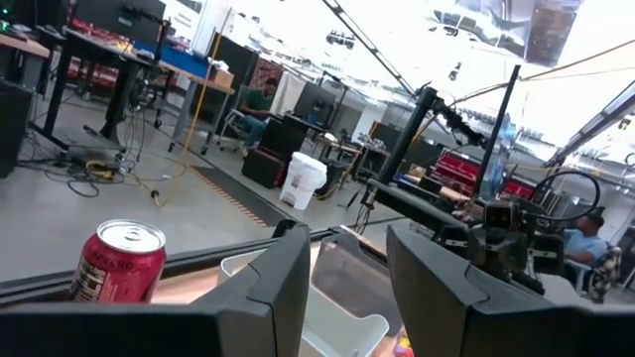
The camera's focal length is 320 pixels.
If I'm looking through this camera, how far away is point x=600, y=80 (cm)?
379.6

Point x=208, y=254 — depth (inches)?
20.2

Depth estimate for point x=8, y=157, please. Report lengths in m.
2.029

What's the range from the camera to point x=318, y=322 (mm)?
446

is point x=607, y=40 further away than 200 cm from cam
yes

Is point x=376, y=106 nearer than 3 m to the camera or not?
no

